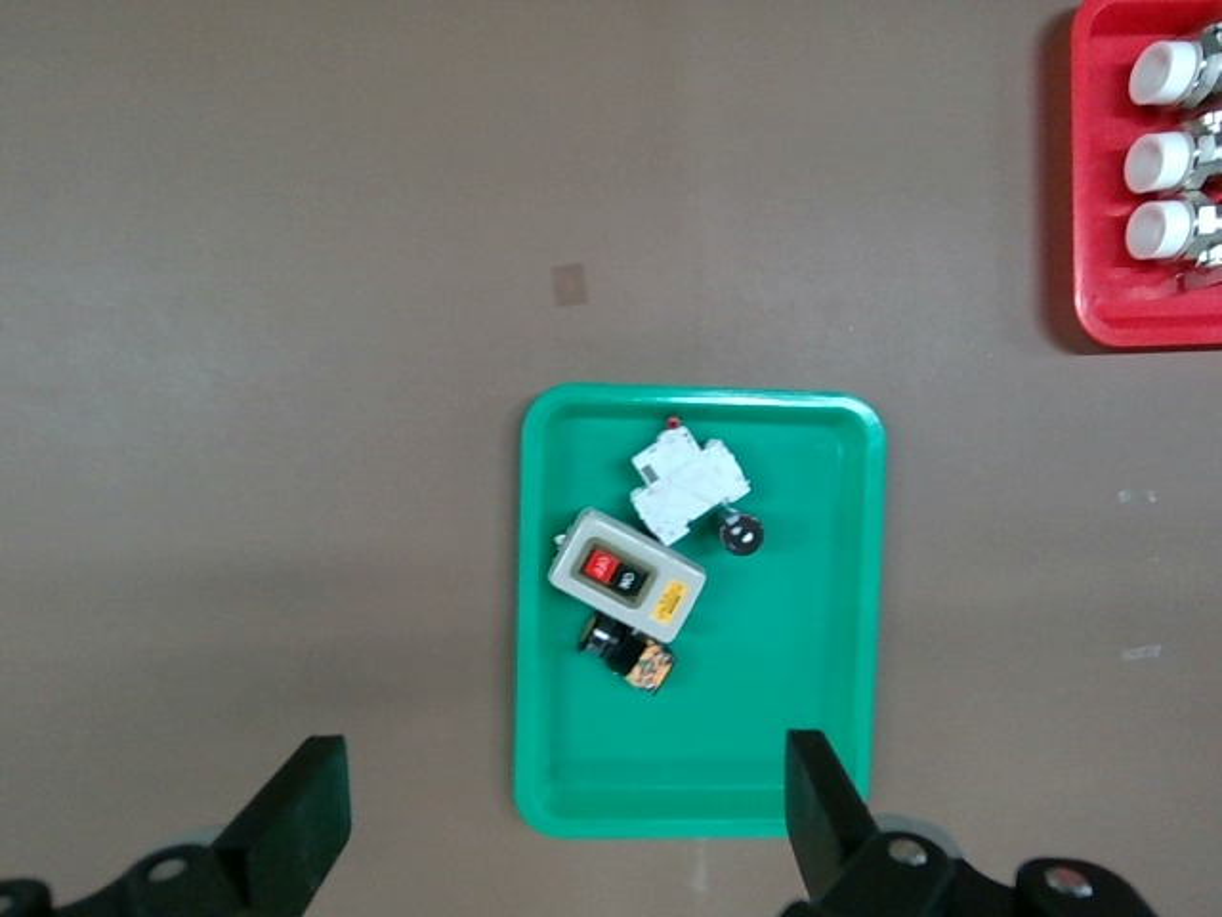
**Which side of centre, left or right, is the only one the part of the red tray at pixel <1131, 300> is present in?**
Right.

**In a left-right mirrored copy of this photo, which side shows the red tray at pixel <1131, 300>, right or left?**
Left.

